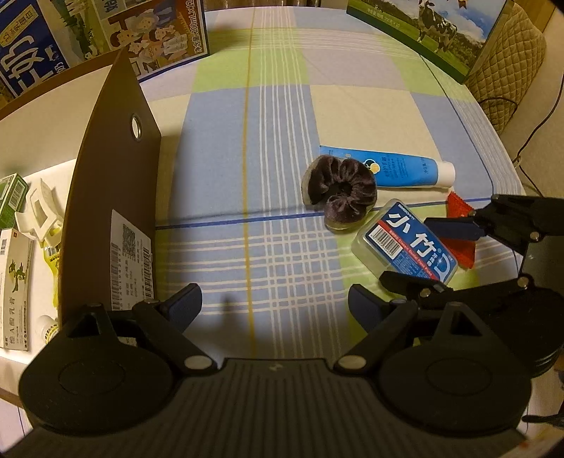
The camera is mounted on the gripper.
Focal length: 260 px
(1) Can you tell whether the dark scrunchie is broader than 3 cm? Reply YES or NO.
Solution: YES
(2) In the actual world, the blue label at (400, 237) is how far from the dark scrunchie at (343, 183)?
Solution: 6.2 cm
